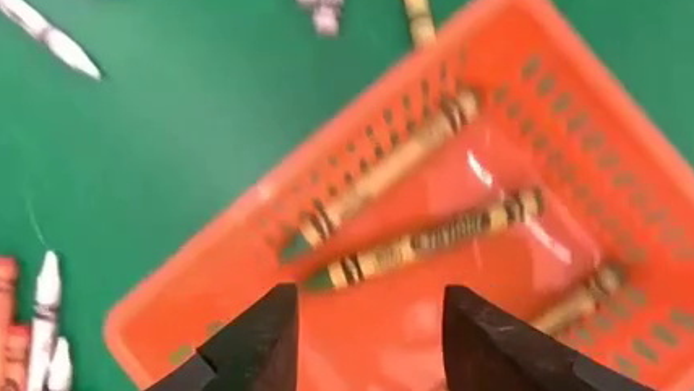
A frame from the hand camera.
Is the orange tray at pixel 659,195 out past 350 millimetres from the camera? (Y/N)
N
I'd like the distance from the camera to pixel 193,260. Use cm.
14.5 centimetres
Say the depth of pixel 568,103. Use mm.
152 millimetres
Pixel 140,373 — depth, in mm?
145 millimetres
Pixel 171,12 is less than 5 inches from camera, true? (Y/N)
N
